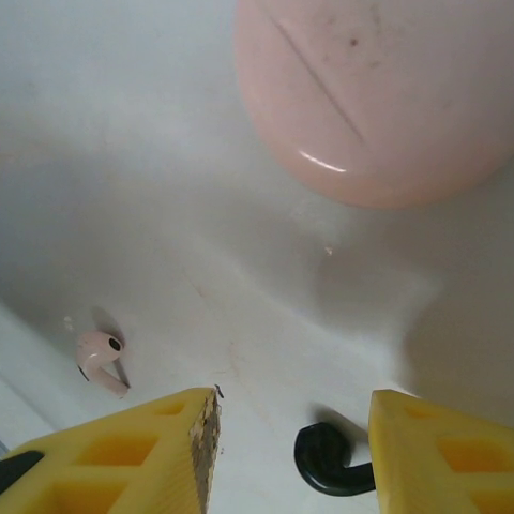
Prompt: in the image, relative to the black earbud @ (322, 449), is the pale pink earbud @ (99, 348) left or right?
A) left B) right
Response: A) left

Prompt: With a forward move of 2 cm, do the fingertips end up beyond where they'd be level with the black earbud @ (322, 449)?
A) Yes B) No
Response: A) Yes

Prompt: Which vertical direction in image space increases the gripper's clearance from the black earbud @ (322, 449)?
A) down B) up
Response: B) up

